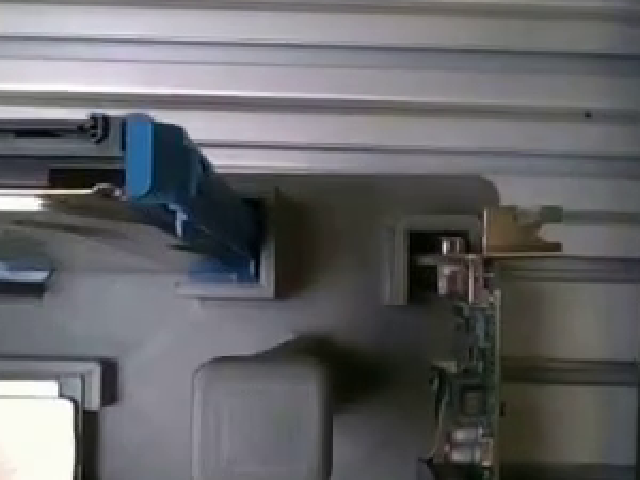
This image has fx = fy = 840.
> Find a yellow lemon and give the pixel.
This image doesn't seem to have a yellow lemon in it.
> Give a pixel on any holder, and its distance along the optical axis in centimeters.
<333, 293>, 32 centimeters
